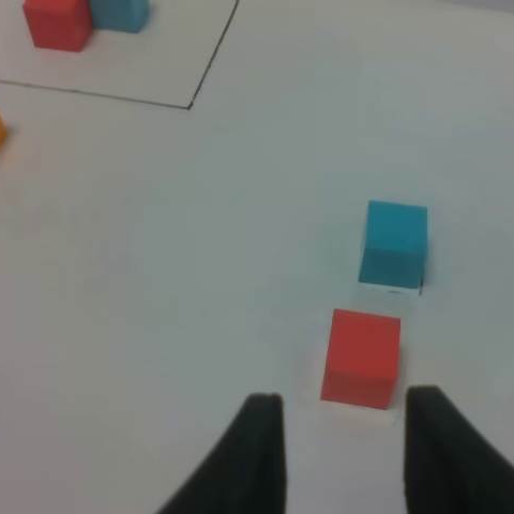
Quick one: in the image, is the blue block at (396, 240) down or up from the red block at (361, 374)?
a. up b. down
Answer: a. up
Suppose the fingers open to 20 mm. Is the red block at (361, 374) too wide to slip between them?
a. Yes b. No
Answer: a. Yes
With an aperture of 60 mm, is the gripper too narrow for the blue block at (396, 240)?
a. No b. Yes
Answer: a. No
